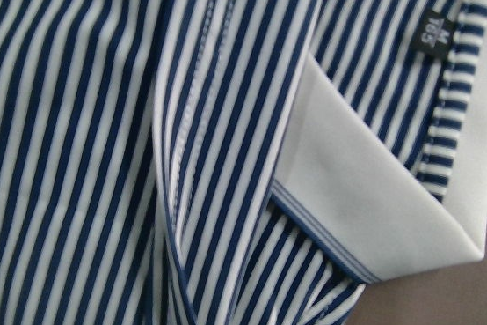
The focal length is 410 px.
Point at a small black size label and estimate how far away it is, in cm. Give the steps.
Pixel: (432, 38)
Opposite edges: (427, 54), (442, 14)
Size in pixels = sqrt((442 - 427)^2 + (54 - 14)^2) = 43 px
Physical size: about 1.5 cm
Depth = focal length * physical size / size in pixels = 410 * 1.5 / 43 = 14.3 cm
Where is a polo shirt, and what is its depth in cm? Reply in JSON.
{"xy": [182, 182], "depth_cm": 13.2}
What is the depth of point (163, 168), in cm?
12.7
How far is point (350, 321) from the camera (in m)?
0.158
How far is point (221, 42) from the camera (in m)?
0.130
